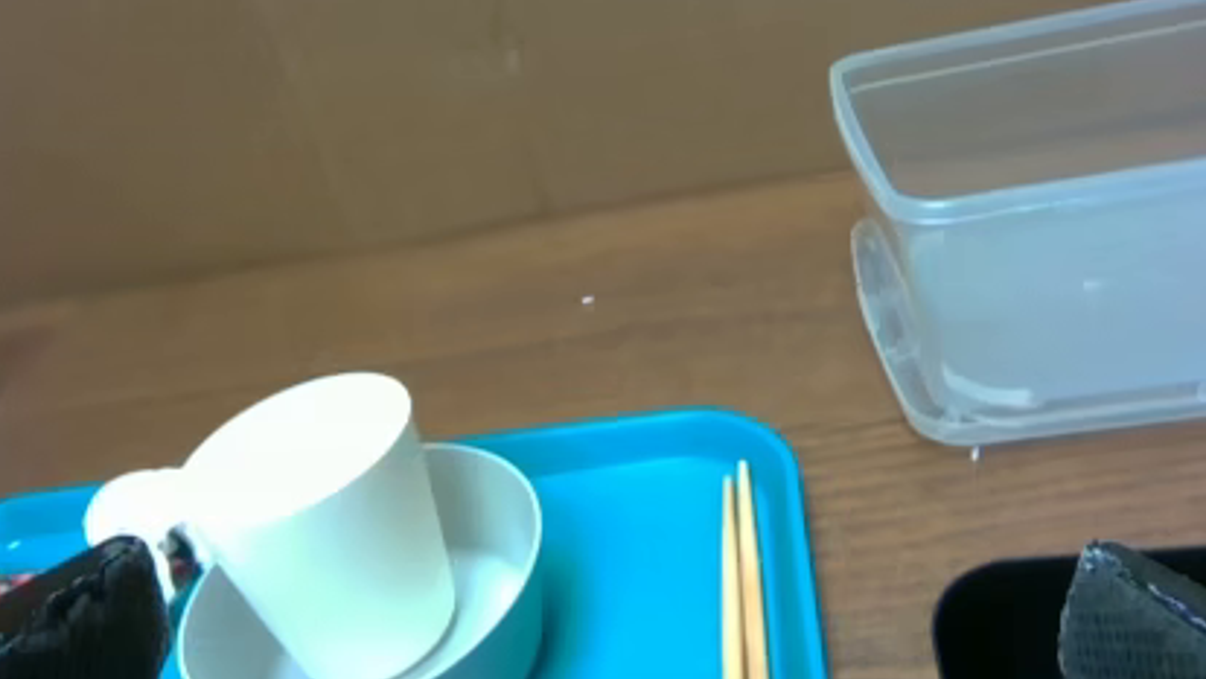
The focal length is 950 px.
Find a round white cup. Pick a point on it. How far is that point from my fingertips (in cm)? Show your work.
Where the fingertips would meet: at (607, 591), depth ≈ 9.5 cm
Round white cup: at (310, 505), depth ≈ 27.3 cm
Forward = object depth − fingertip depth = 27.3 − 9.5 = 17.8 cm
Right of the fingertips ≈ -8.6 cm
Down from the fingertips ≈ 4.1 cm
Distance = √(forward² + right² + down²) = √(17.8² + (-8.6)² + 4.1²) = 20.2 cm
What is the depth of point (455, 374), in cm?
50.6
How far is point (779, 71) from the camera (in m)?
0.595
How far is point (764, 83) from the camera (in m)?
0.600
